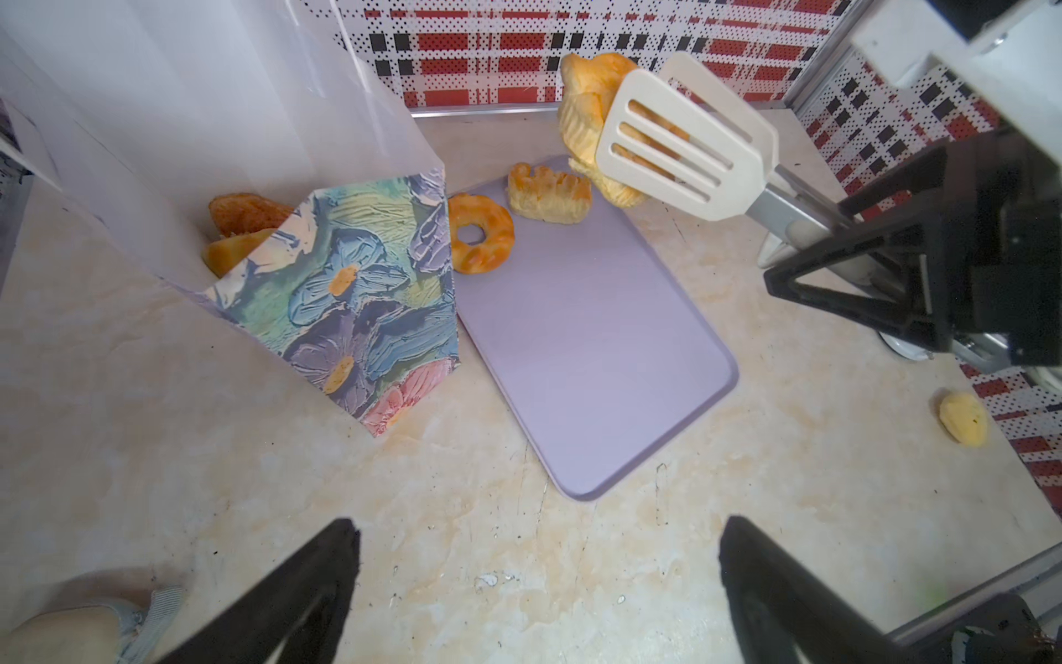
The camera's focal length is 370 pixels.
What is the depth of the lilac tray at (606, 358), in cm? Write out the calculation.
Physical size ≈ 27.9 cm
Opposite edges: (514, 248), (662, 444)
Size in the image = sqrt((662 - 514)^2 + (444 - 248)^2) = 246 px
Distance = focal length * physical size / size in the image = 370 * 27.9 / 246 = 42.0 cm
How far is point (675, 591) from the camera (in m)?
0.361
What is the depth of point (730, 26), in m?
0.602
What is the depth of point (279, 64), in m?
0.252
